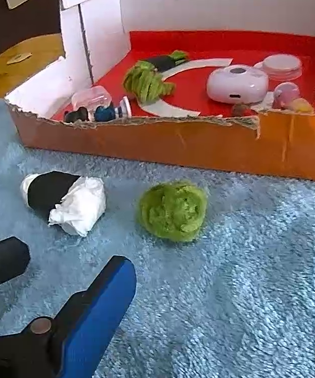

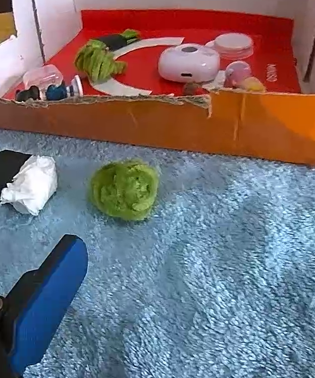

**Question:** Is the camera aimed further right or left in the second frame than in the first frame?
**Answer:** right

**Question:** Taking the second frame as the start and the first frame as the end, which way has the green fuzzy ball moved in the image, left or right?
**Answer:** right

